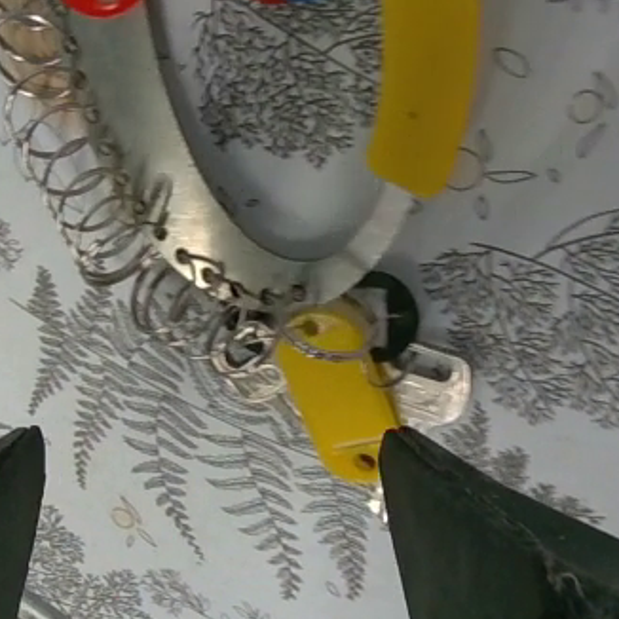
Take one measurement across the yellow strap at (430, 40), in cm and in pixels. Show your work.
True span ~ 1.7 cm
Endpoints: (383, 42), (479, 39)
Span in pixels = sqrt((479 - 383)**2 + (42 - 39)**2) = 96 px
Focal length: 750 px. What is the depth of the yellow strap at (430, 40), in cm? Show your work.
Distance from the camera = focal length * true span / span in pixels = 750 * 1.7 / 96 = 13.3 cm
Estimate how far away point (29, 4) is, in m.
0.178
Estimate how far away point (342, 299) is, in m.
0.172
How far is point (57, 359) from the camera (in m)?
0.217
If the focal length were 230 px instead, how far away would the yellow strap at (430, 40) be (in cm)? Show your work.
Distance from the camera = focal length * true span / span in pixels = 230 * 1.7 / 96 = 4.1 cm
